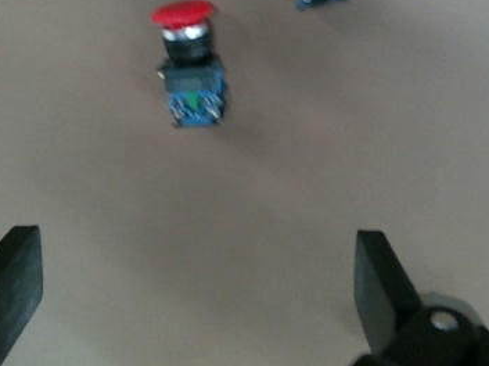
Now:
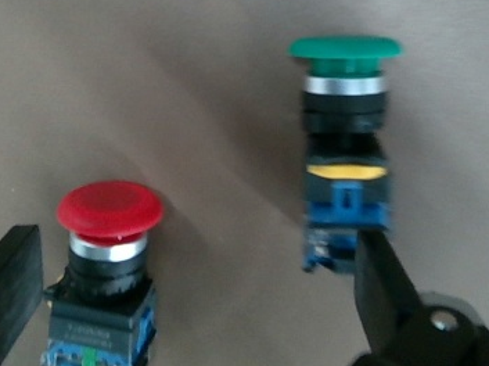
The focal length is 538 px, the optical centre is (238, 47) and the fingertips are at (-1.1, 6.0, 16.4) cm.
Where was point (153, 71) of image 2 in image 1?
out of view
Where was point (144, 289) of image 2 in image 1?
[213, 56]
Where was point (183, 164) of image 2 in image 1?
out of view
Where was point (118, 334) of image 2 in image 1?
[204, 78]
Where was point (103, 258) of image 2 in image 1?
[184, 38]
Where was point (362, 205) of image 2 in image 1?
out of view
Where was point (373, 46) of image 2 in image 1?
out of view
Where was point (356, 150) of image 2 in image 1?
out of view
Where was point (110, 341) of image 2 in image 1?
[200, 84]
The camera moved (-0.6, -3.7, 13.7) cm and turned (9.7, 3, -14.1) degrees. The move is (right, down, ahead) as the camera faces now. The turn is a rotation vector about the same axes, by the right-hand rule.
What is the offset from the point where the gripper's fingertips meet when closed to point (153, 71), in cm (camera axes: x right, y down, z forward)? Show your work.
In image 1: out of view, so can't triangulate
Depth ≈ 21.5 cm
Right of the camera = (x − centre x) × depth / focal length = (153 − 238) × 21.5 / 538 = -3.4 cm
Down from the camera = (y − centre y) × depth / focal length = (71 − 47) × 21.5 / 538 = 1.0 cm
From the fingertips = (right, down, depth) − fingertips = (-3.4, 1.0, 21.5) − (-1.1, 6.0, 16.4) = (-2.3, -5.0, 5.1) cm
Would closing now pinch that exact spot? no
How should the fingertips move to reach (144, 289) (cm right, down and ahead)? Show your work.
In image 1: (213, 56)
Lens distortion: small
Corrected for the turn = (213, 56) rotated by (-9.7, -3, 14.1) degrees = (171, 137)
Parallax in y = 137 − 289 = -152 px
Pixels from centre = 137 − 47 = 90 px
Depth = (focal length × move down − pixels from centre × move ahead) / parallax = (538 × (-3.7) − 90 × 13.7) / (-152) = (-1990.6 − 1233) / (-152) = -3223.6 / (-152) = 21.2 cm
Right of the camera = (x − centre x) × depth / focal length = (144 − 238) × 21.2 / 538 = -3.7 cm
Down from the camera = (y − centre y) × depth / focal length = (289 − 47) × 21.2 / 538 = 9.5 cm
From the fingertips = (right, down, depth) − fingertips = (-3.7, 9.5, 21.2) − (-1.1, 6.0, 16.4) = (-2.6, 3.5, 4.8) cm
Would closing now pinch that exact spot? no
